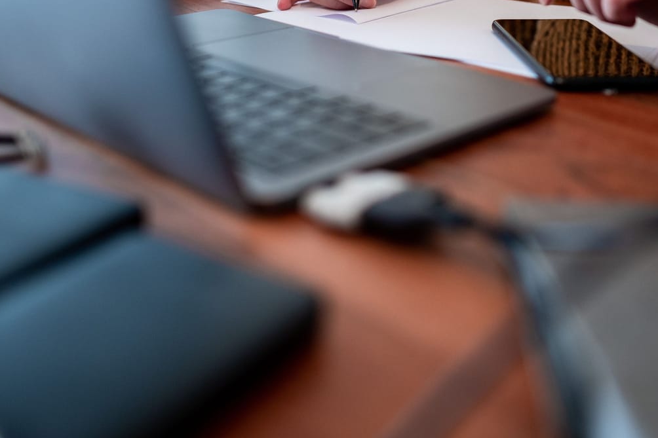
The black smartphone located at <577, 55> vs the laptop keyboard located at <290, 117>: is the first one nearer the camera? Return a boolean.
False
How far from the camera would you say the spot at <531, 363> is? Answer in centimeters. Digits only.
29.0
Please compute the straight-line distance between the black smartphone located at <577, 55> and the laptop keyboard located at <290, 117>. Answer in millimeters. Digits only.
213
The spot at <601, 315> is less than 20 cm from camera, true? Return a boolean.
False
